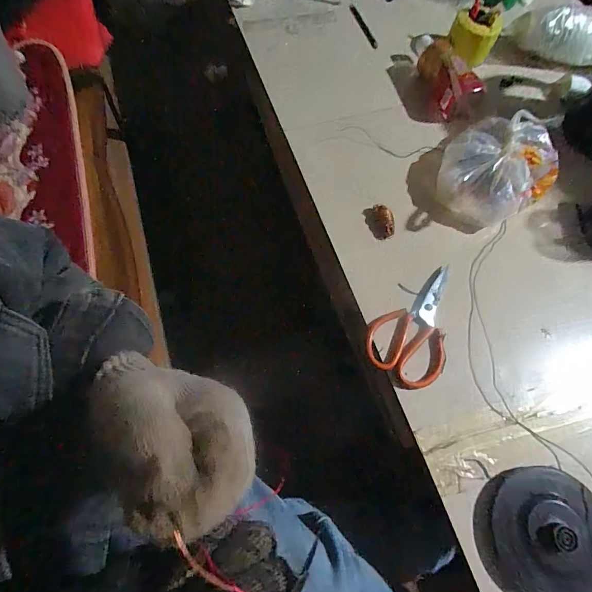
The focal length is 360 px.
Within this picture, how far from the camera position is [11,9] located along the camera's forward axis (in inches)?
30.82

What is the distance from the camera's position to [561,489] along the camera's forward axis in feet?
1.413

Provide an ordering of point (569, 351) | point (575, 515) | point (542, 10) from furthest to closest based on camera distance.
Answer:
point (542, 10) > point (569, 351) > point (575, 515)

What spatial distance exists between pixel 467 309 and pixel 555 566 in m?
0.311

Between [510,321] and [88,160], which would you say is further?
[88,160]

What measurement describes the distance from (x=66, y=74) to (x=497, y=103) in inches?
35.57

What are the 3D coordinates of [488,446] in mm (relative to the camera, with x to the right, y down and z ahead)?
(246, 193, 466)

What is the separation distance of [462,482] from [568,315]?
0.991 feet

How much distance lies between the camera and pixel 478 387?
496 mm

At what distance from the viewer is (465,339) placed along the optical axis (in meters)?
0.518

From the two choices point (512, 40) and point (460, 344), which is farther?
point (512, 40)

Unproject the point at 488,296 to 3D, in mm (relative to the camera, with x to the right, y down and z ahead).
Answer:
(290, 1, 550)

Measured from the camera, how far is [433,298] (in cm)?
53.0

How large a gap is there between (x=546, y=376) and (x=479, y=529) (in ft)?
0.738

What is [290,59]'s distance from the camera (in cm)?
80.3

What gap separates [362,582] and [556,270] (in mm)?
526

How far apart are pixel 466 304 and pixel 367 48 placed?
1.930 ft

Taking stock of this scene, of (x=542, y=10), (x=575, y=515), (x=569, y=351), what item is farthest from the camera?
(x=542, y=10)

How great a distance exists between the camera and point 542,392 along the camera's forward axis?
497mm

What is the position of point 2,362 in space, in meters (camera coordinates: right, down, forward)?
(-0.174, 0.040, 0.204)

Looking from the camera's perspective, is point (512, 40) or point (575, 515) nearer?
point (575, 515)

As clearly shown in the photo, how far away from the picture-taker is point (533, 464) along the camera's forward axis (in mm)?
456

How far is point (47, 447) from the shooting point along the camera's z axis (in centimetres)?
21.6
